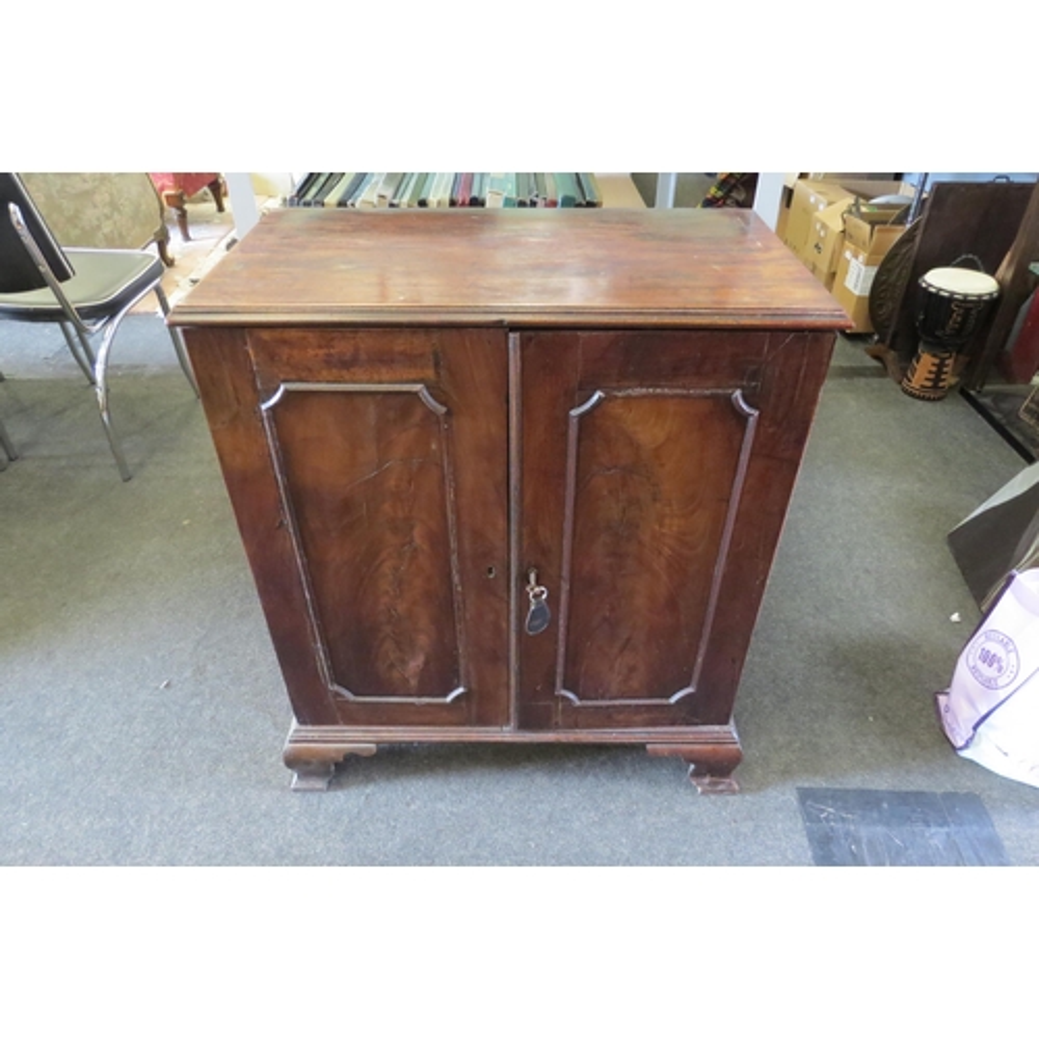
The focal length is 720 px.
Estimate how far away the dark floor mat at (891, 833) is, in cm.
122.0
